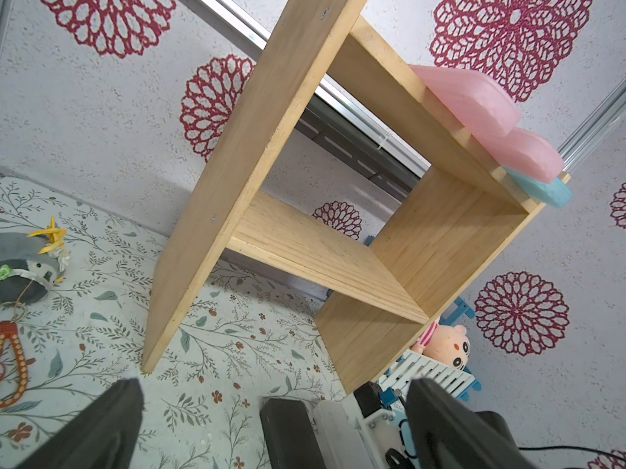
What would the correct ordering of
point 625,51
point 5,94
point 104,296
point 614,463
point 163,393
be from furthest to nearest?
point 625,51, point 614,463, point 5,94, point 104,296, point 163,393

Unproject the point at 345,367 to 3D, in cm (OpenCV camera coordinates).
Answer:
(6.0, 25.1, 60.3)

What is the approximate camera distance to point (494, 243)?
0.47m

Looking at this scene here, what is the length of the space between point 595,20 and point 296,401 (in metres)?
0.97

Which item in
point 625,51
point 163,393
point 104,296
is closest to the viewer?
point 163,393

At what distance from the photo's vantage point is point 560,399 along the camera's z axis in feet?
2.44

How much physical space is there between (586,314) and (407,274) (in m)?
0.51

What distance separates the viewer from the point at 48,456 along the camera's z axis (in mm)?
57

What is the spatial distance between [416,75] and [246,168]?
0.594 ft

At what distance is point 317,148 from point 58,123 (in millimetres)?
504

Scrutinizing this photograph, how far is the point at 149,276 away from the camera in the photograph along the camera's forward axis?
47.0cm

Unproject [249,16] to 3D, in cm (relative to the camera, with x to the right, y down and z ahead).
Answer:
(-11.2, -35.5, 48.9)

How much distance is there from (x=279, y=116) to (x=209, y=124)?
0.37 m

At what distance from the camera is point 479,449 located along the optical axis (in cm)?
7.1

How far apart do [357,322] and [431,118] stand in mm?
418

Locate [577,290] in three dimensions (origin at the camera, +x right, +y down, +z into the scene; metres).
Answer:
(0.638, 0.127, 0.788)

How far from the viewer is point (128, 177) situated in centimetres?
56.0

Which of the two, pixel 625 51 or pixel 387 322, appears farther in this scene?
pixel 625 51

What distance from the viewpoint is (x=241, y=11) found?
0.48 m

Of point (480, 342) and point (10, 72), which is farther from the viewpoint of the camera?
point (480, 342)

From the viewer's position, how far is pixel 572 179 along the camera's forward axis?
34.46 inches

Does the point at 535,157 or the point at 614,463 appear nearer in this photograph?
the point at 535,157

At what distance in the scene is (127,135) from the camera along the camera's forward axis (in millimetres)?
525
